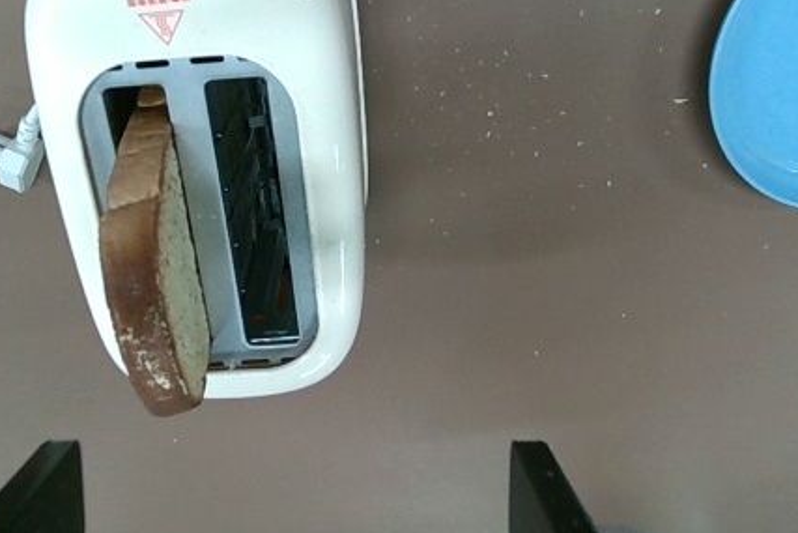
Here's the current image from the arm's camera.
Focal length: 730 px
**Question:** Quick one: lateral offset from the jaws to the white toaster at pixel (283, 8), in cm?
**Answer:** Left: 1.3 cm.

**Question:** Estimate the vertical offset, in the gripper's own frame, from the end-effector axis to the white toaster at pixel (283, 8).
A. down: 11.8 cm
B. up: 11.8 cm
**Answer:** B

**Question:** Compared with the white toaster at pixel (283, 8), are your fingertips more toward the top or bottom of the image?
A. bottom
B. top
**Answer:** A

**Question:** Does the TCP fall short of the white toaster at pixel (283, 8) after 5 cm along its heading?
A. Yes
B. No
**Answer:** A

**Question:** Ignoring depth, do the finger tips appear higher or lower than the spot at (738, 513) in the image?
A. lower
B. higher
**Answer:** B

